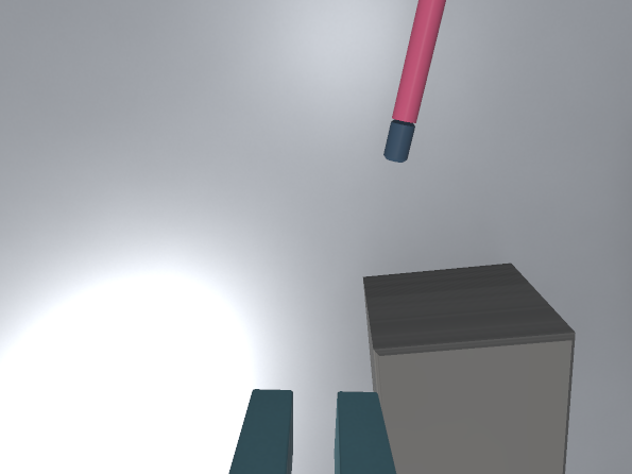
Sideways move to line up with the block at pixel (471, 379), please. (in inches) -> Right 1.5 in
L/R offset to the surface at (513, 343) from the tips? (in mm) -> Right 47 mm
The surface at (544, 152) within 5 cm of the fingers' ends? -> Nope
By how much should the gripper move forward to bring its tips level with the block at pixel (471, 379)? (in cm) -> About 1.4 cm
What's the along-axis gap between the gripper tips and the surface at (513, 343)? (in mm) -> About 15 mm
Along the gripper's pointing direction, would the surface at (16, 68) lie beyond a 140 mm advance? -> Nope
